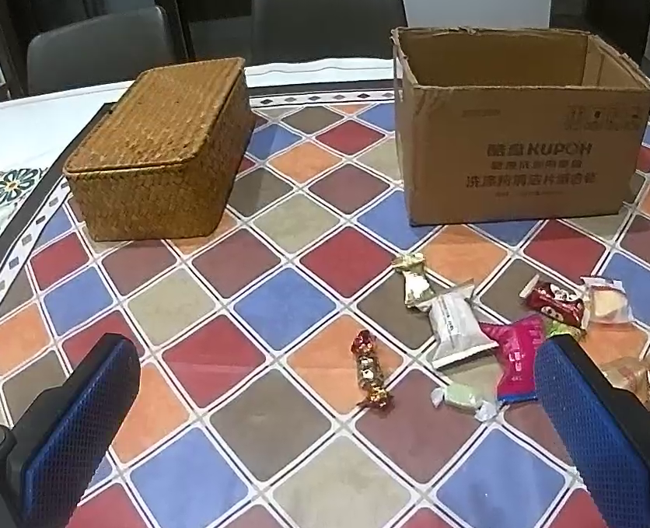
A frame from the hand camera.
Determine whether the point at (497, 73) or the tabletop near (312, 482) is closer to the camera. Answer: tabletop near (312, 482)
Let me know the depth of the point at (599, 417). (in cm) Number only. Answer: 7.9
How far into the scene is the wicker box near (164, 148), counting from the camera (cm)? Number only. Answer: 43.9
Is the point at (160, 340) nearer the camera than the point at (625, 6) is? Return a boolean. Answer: True
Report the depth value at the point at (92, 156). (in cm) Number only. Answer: 44.4
